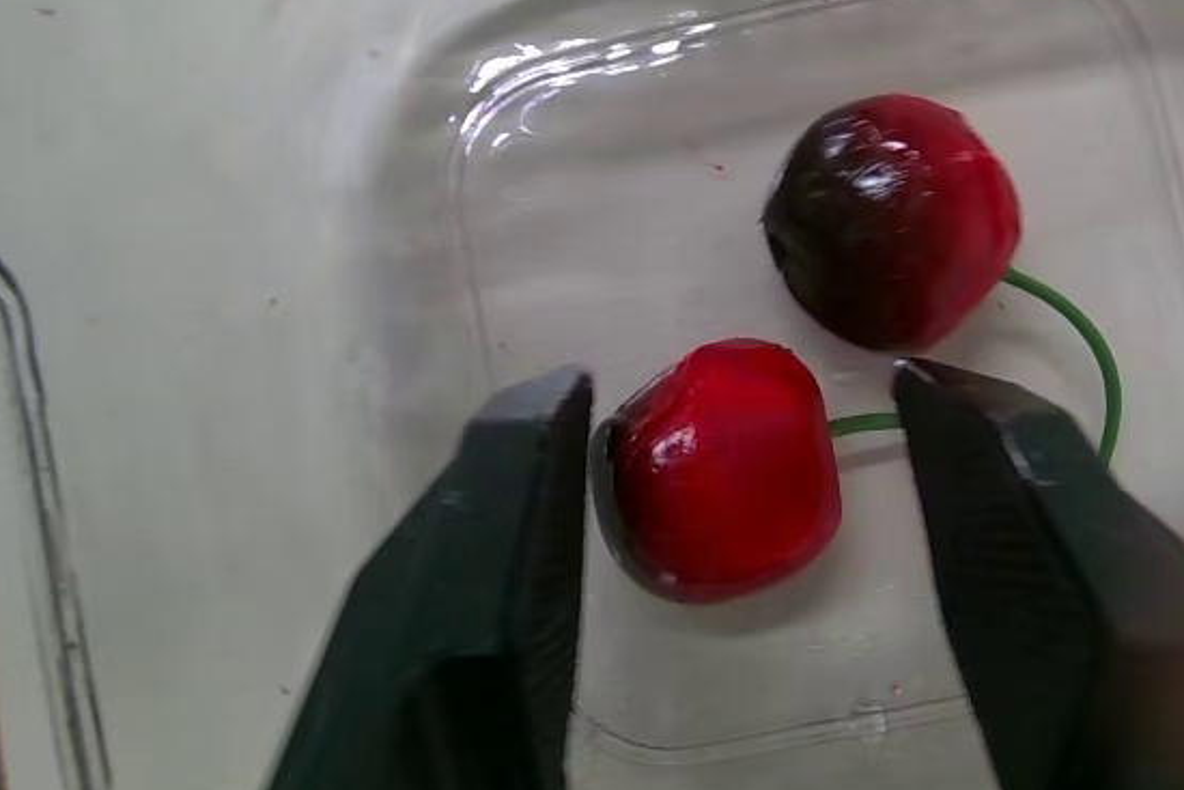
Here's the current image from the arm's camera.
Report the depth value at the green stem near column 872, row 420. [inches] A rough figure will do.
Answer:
Roughly 5 inches.
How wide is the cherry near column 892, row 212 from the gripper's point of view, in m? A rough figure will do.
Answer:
Maybe 0.03 metres.
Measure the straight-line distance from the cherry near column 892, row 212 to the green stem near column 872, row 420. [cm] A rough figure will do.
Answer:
~3 centimetres
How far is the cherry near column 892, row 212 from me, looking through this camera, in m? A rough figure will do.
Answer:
Roughly 0.11 metres.
